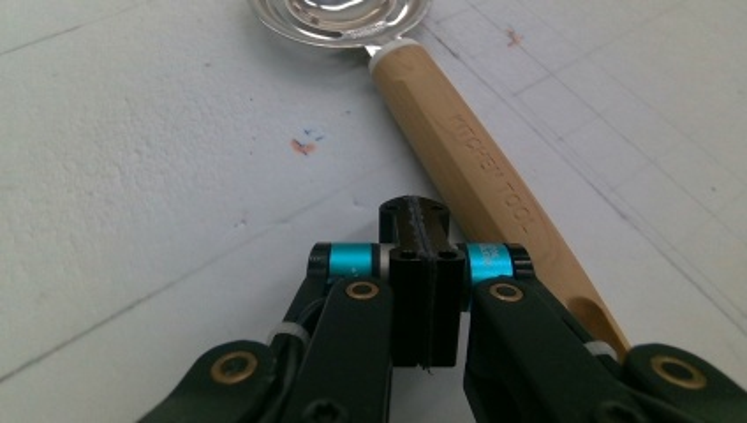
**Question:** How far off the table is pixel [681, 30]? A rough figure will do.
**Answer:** 0mm

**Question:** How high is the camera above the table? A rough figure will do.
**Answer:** 107mm

